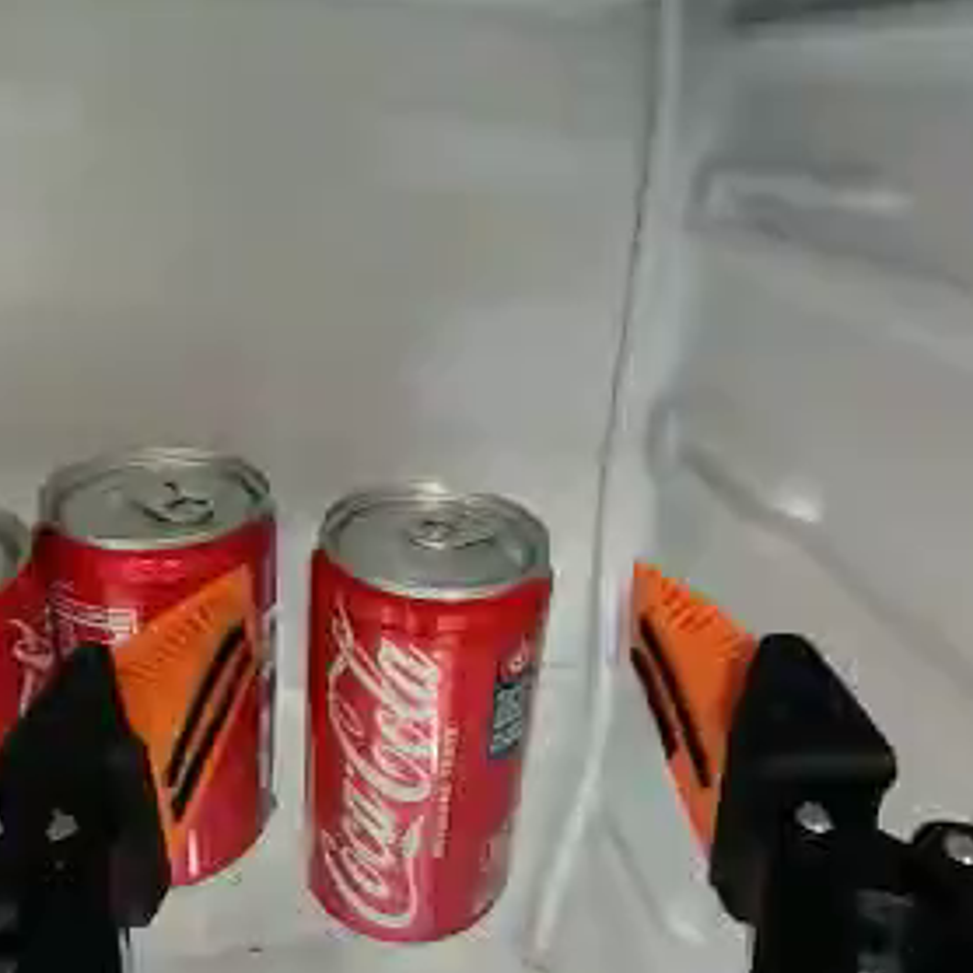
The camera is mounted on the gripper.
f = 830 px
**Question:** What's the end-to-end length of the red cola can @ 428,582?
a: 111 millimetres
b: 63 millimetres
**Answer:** a

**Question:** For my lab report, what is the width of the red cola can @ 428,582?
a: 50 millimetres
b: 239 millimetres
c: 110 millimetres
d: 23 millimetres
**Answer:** a

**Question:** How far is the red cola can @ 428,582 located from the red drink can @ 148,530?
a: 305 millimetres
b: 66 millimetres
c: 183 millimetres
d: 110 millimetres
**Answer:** b

